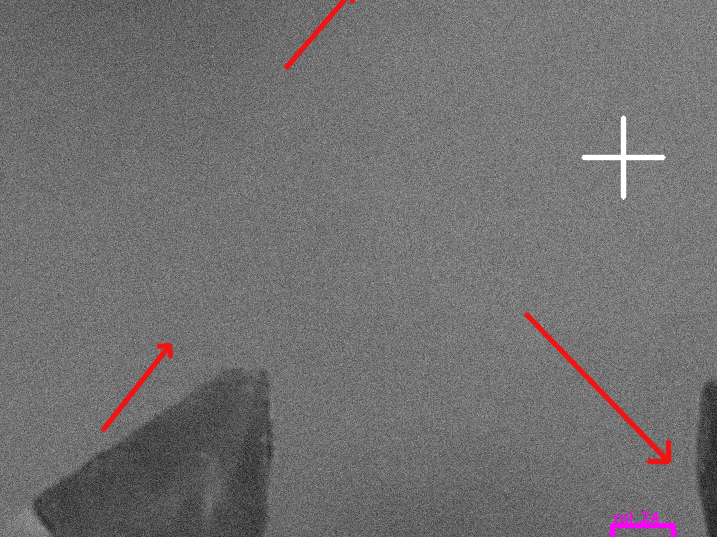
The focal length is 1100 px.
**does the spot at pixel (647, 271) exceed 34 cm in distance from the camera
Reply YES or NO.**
NO

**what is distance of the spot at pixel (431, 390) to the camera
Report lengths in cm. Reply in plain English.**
I'd estimate 21.3 cm.

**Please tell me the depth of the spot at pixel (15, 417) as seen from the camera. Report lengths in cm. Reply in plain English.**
Close to 21.4 cm.

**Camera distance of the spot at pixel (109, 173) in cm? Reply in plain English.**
Maybe 22.5 cm.

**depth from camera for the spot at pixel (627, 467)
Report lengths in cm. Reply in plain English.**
20.8 cm.

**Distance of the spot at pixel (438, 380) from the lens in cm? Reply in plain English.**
Around 21.3 cm.

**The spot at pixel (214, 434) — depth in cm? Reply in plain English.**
Approximately 8.9 cm.

